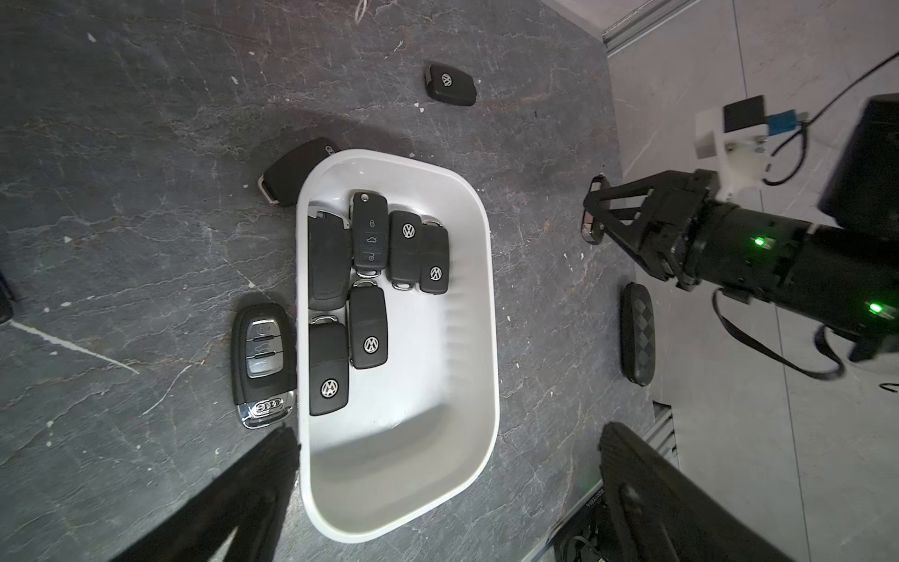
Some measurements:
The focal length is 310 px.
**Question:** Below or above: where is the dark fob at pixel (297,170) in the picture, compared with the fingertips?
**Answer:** Above

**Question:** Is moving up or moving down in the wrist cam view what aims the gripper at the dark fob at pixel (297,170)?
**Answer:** Up

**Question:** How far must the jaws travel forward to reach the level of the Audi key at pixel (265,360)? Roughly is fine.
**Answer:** Roughly 11 centimeters

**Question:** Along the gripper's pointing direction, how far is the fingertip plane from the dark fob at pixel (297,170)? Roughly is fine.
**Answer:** Roughly 18 centimeters

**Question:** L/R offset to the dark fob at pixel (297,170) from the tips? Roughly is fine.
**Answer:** Left: 12 centimeters

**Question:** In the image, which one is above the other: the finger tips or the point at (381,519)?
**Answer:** The finger tips

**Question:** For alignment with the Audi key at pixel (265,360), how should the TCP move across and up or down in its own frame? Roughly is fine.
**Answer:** Left: 13 centimeters and down: 7 centimeters

